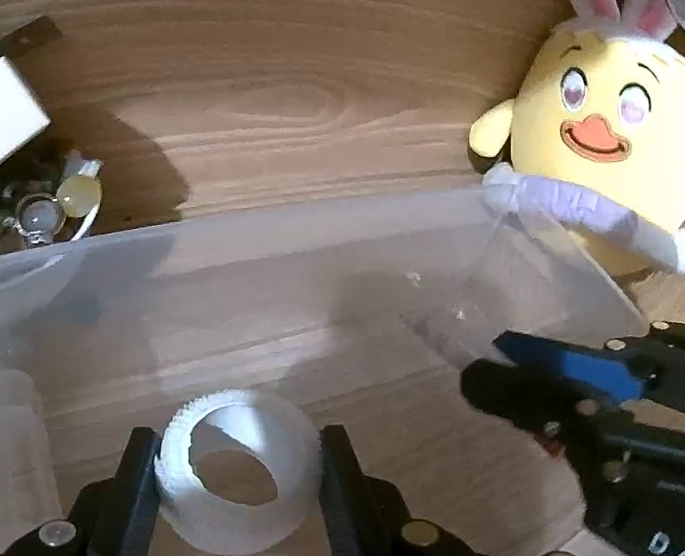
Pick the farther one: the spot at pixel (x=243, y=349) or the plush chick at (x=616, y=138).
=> The plush chick at (x=616, y=138), it's more distant.
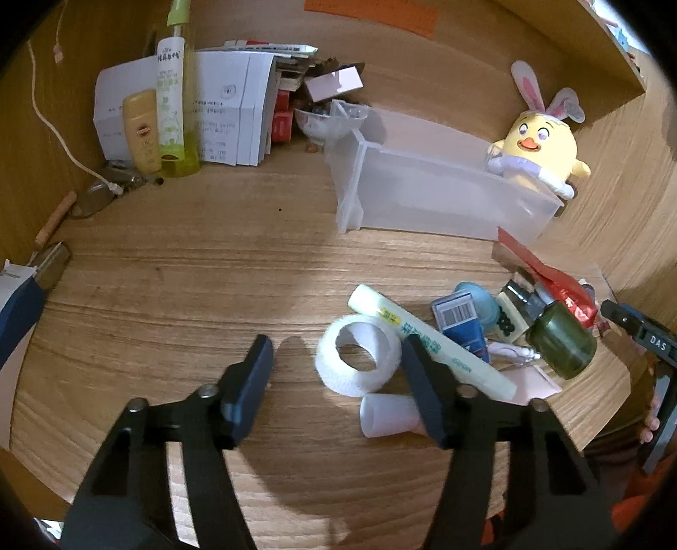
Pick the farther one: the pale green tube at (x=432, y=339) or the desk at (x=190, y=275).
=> The desk, it's more distant.
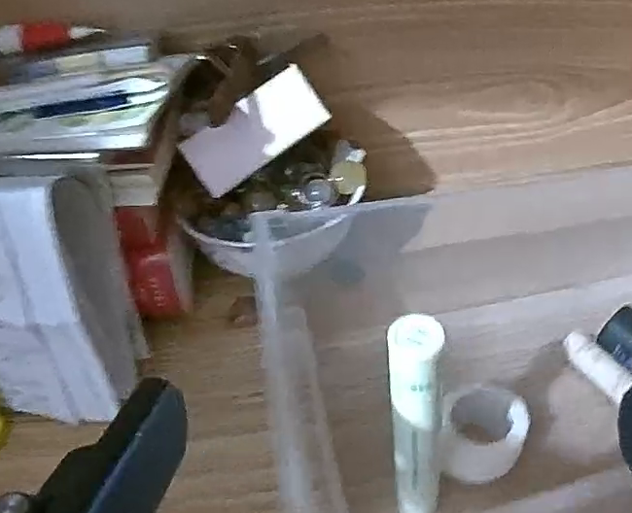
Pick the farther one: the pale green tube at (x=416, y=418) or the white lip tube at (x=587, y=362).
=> The white lip tube, it's more distant.
